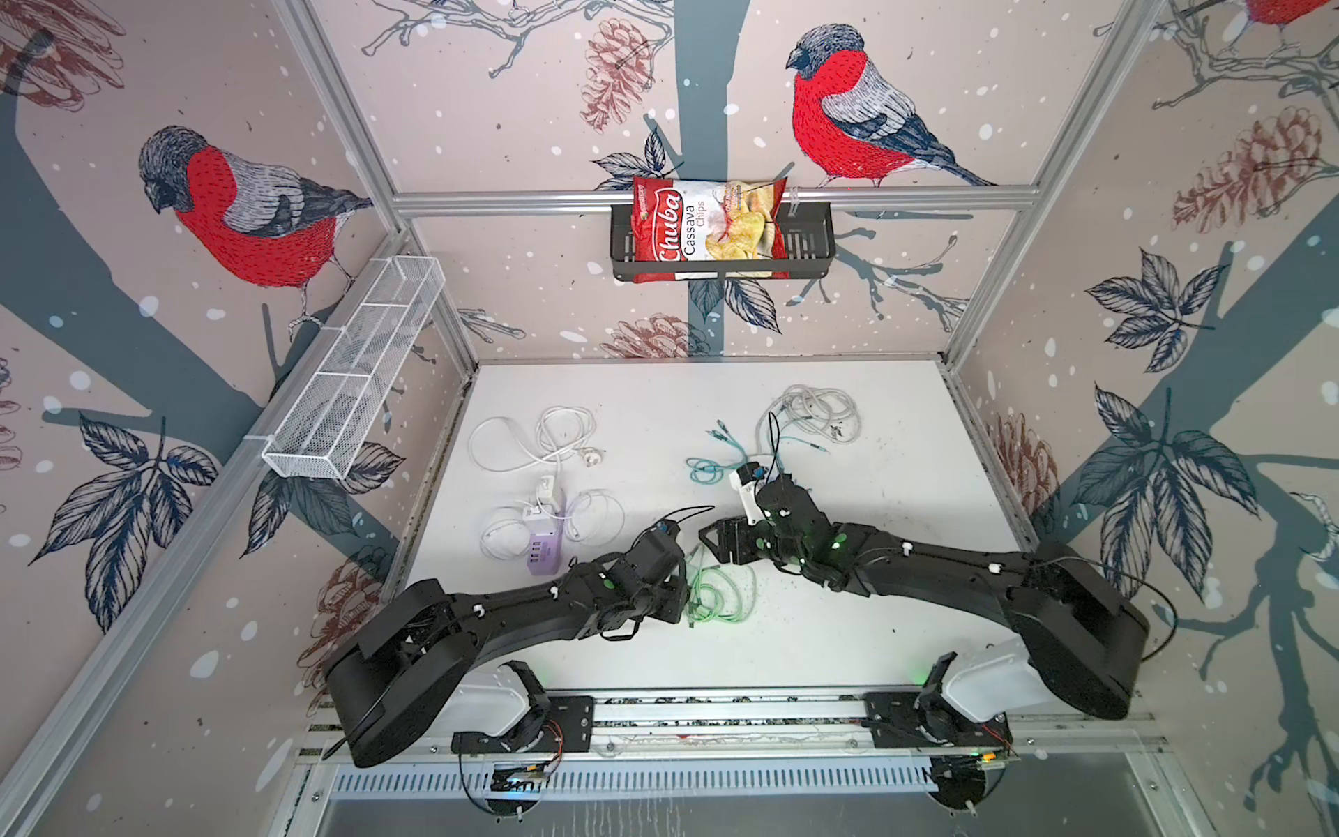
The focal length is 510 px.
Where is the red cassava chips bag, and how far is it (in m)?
(673, 219), 0.908 m
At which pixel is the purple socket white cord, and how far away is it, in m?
(565, 433), 1.103 m
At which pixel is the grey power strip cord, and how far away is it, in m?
(830, 413), 1.132 m
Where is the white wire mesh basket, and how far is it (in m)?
(325, 423), 0.727 m
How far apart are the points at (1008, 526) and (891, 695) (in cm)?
42.1
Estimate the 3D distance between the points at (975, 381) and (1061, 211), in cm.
40.9
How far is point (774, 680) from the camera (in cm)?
81.2
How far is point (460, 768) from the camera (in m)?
0.701
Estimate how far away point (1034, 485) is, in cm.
99.7
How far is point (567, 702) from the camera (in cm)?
75.8
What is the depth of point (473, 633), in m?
0.457
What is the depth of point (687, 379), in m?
1.258
